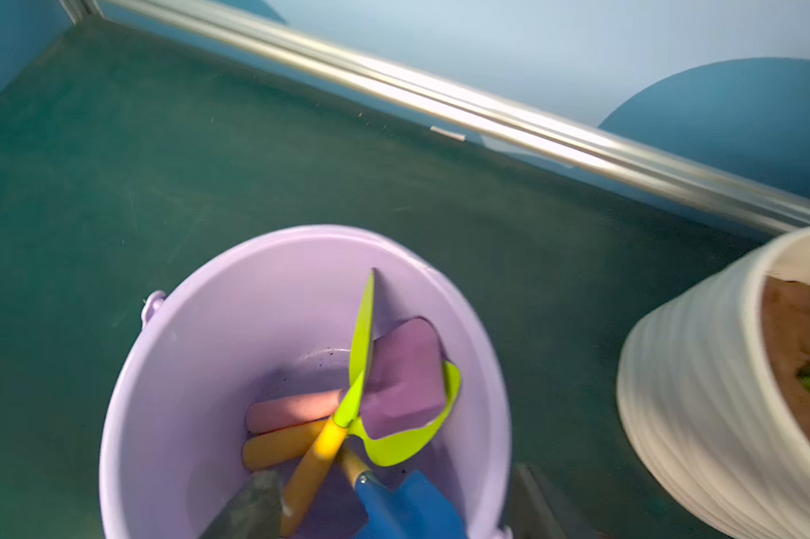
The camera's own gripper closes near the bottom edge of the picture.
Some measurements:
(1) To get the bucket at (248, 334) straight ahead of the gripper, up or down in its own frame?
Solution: down
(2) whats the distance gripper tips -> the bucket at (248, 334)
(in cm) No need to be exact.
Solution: 22
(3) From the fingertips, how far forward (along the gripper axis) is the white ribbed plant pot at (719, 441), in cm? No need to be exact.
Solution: 13
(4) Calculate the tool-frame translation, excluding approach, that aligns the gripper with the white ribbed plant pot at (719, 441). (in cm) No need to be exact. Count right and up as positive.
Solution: (+23, -12)
